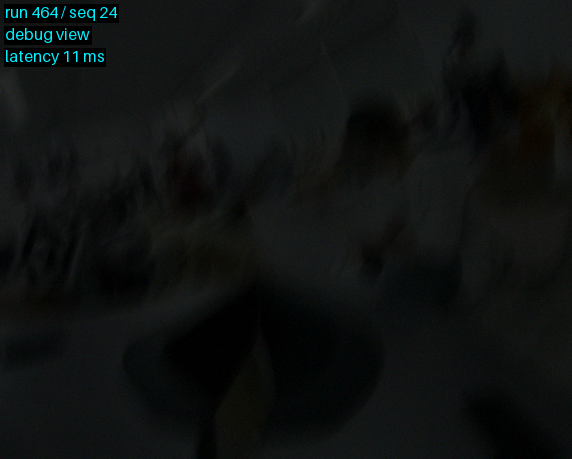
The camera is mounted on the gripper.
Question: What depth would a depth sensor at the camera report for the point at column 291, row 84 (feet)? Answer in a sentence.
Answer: From where the picture was taken, the point at column 291, row 84 is about 12.7 ft away.

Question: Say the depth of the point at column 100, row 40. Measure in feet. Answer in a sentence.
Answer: From where the picture was taken, the point at column 100, row 40 is about 3.9 ft away.

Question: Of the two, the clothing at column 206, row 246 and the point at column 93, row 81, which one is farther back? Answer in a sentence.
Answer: Comparing how far the clothing at column 206, row 246 and the point at column 93, row 81 are from the camera, the farther is the point at column 93, row 81.

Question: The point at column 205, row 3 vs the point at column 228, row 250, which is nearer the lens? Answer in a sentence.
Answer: In the comparison between the point at column 205, row 3 and the point at column 228, row 250, the closer to the camera is the point at column 228, row 250.

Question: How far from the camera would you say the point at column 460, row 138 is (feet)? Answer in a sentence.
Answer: From the viewpoint of this photo, the point at column 460, row 138 is 9.6 ft away.

